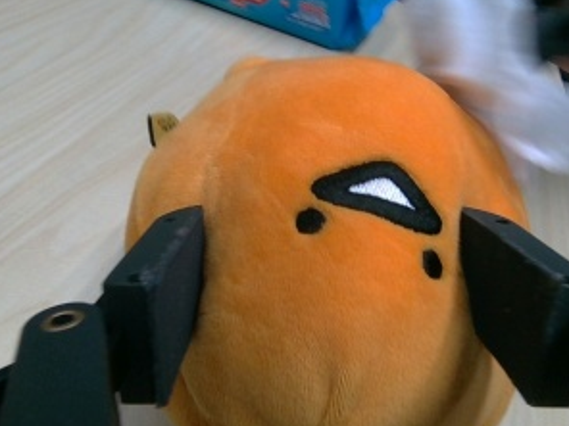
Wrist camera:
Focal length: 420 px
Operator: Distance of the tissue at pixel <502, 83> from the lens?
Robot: 11.9 cm.
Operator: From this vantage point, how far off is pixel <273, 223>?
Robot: 8.3 cm.
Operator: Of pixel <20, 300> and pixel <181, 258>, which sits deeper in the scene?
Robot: Pixel <20, 300>.
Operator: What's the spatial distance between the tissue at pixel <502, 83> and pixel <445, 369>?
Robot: 8.6 cm.
